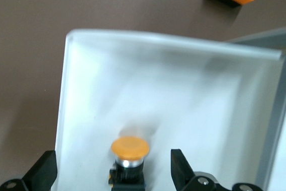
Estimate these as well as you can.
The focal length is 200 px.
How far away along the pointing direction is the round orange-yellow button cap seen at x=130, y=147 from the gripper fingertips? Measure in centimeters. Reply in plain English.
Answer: Projected onto the approach axis, the distance from the fingertips to the round orange-yellow button cap seen at x=130, y=147 comes to 4.4 centimeters.
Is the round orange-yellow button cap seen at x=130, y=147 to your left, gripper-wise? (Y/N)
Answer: N.
